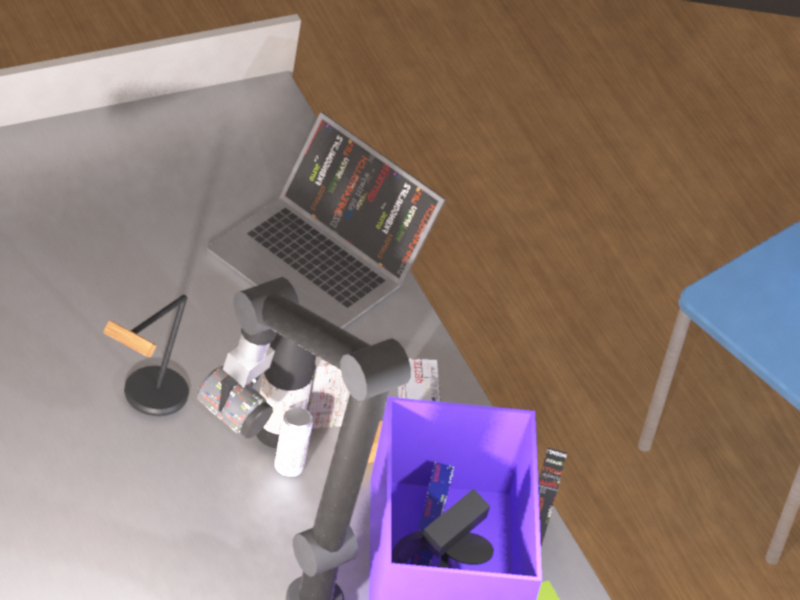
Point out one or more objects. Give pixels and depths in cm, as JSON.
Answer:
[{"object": "block", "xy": [455, 523], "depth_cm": 484.0}, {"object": "laptop", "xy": [336, 227], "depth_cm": 556.5}]

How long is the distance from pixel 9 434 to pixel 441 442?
2.522 feet

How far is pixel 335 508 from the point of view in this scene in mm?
4697

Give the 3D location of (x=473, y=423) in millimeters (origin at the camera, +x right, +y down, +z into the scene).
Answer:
(129, 217, 5052)

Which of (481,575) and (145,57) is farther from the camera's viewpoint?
(145,57)

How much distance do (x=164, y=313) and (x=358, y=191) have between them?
62.1cm

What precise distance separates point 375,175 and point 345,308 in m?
0.269

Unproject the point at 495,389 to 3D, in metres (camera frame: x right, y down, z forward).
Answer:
(0.207, 0.194, 6.240)

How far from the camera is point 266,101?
5835mm

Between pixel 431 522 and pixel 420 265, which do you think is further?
pixel 420 265

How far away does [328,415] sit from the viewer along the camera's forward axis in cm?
521.4

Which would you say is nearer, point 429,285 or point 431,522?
point 431,522

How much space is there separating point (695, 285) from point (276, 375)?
1180 mm

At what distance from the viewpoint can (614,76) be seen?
276.80 inches

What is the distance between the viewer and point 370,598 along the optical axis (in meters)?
4.953

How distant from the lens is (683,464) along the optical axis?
6165 millimetres

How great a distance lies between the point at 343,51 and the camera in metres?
6.950

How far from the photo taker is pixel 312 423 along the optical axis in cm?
522.0
